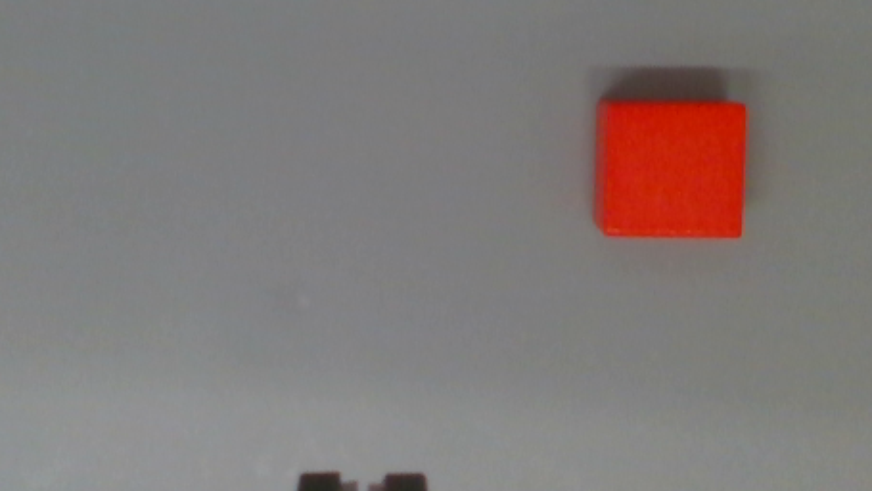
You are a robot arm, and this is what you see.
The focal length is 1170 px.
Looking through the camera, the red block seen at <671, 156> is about 384 millimeters away.
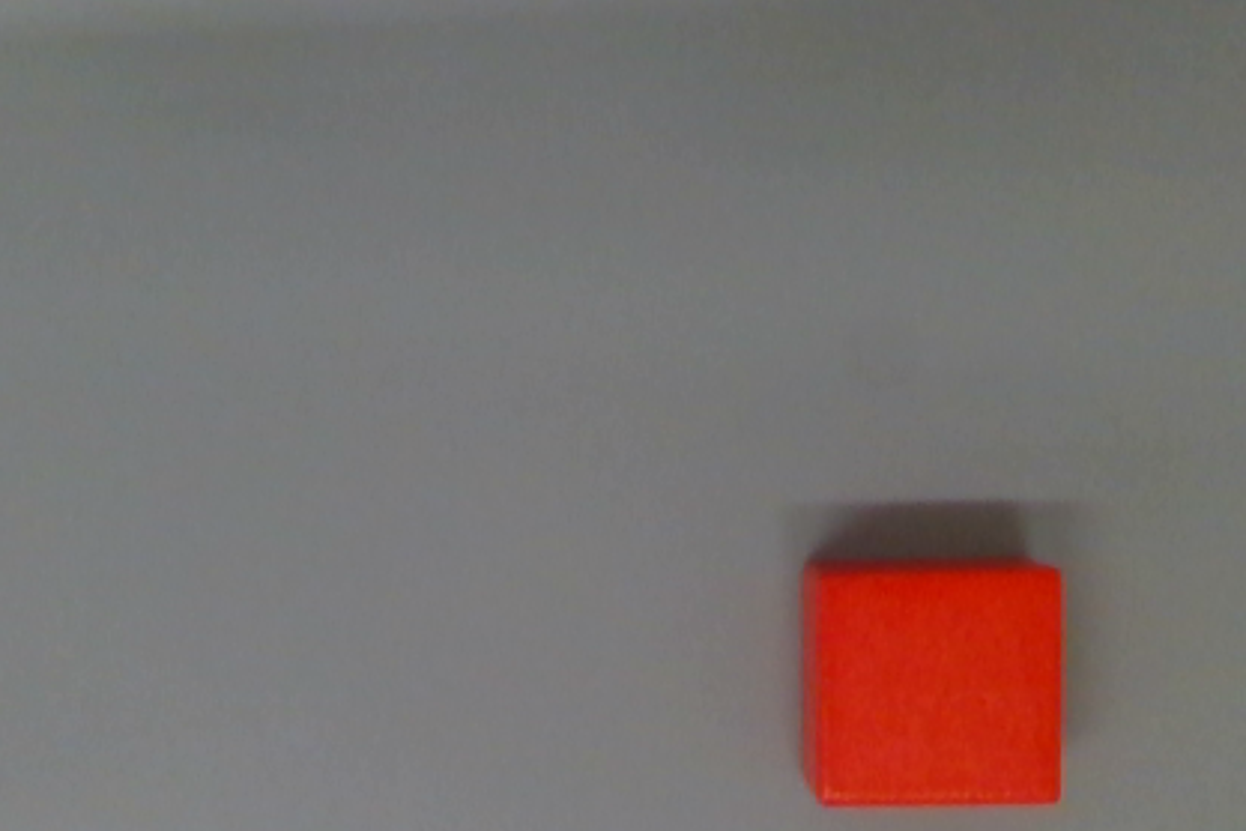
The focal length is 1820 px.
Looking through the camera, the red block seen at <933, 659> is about 340 millimeters away.
